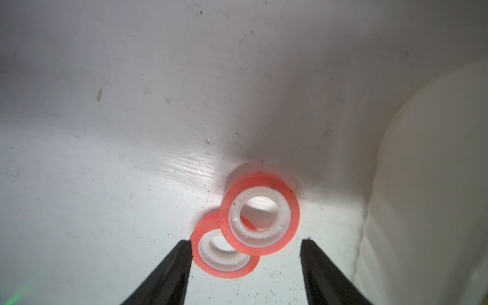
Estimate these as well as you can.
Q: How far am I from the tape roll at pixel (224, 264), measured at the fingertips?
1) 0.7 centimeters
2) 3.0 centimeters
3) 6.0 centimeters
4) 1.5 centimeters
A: 3) 6.0 centimeters
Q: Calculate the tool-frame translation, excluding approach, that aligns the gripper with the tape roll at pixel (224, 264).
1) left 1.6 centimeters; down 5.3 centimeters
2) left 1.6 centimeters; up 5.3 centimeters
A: 1) left 1.6 centimeters; down 5.3 centimeters
